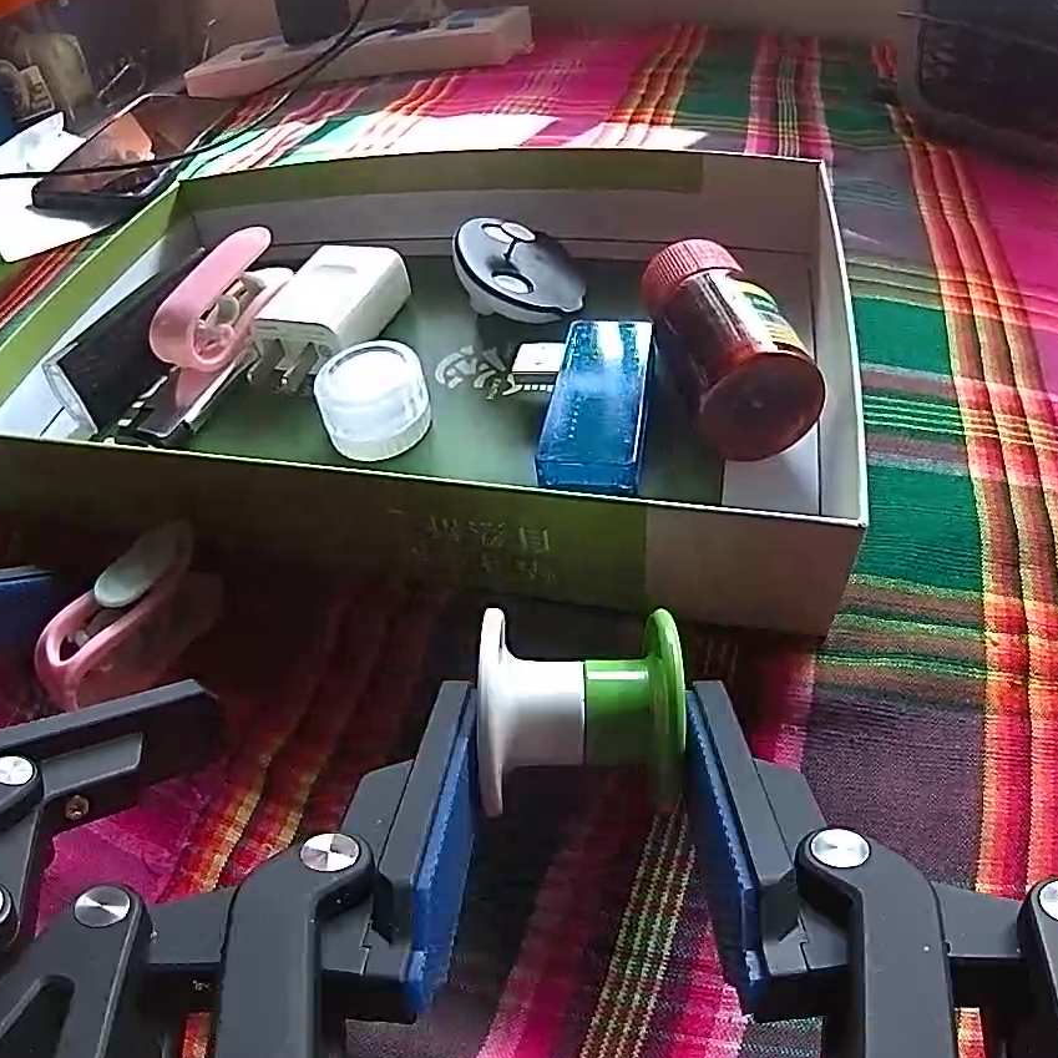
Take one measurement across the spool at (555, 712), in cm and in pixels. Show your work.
Physical size ≈ 3.1 cm
Edge pixels: (477, 712), (686, 712)
Size in the image = 686 - 477 = 209 px
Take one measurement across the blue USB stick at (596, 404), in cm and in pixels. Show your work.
Physical size ≈ 2.3 cm
Edge pixels: (549, 399), (647, 410)
Size in the image = √((647 - 549)² + (410 - 399)²) = 99 px
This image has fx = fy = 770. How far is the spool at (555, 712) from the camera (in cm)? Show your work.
Depth = focal length · physical size / size in the image = 770 · 3.1 / 209 = 11.4 cm
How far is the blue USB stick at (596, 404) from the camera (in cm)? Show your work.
Depth = focal length · physical size / size in the image = 770 · 2.3 / 99 = 17.9 cm
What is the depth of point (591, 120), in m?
0.340
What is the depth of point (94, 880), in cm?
12.0
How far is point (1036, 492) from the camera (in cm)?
16.8
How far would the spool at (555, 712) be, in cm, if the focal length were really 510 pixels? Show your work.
Depth = focal length · physical size / size in the image = 510 · 3.1 / 209 = 7.6 cm
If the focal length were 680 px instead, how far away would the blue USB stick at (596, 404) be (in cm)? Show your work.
Depth = focal length · physical size / size in the image = 680 · 2.3 / 99 = 15.8 cm
